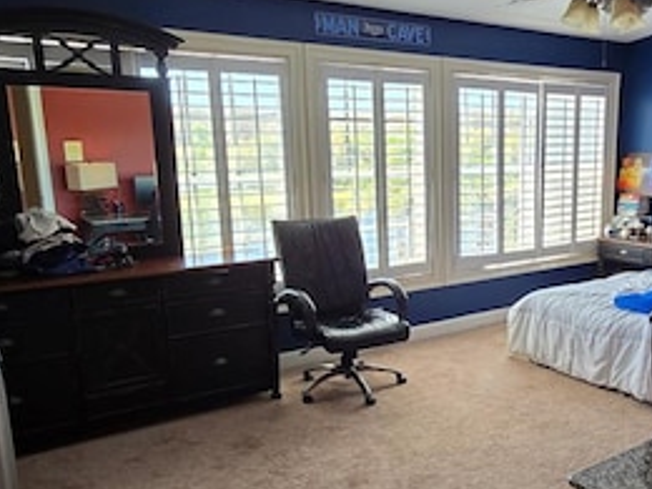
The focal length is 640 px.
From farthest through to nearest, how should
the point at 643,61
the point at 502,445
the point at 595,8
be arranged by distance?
the point at 643,61
the point at 502,445
the point at 595,8

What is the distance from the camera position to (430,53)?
4627 mm

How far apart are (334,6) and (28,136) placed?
1950 millimetres

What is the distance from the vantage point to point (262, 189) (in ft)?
14.0

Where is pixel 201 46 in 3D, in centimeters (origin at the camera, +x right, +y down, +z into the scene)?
(-65, -114, 401)

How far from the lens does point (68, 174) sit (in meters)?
3.82

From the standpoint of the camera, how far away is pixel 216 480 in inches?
119

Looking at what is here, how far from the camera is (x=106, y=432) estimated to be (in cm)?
360

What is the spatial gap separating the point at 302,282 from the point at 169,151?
105 centimetres

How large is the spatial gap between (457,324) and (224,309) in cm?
207

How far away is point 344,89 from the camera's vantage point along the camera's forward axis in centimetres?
438

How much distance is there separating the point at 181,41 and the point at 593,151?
3.49m

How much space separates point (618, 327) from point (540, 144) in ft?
6.81

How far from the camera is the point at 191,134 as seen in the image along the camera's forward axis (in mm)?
4079

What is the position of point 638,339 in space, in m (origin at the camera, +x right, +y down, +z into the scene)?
(1.82, 0.55, 3.38)

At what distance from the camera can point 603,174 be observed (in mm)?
5429

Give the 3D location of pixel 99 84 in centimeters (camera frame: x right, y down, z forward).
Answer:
(-114, -84, 382)

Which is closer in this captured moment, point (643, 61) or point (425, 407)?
point (425, 407)

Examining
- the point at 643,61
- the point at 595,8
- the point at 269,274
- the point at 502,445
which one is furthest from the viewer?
the point at 643,61

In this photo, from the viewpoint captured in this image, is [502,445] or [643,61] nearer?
[502,445]

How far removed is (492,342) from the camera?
4.71 metres

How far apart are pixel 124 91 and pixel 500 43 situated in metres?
2.72

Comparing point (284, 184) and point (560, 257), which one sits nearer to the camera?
point (284, 184)
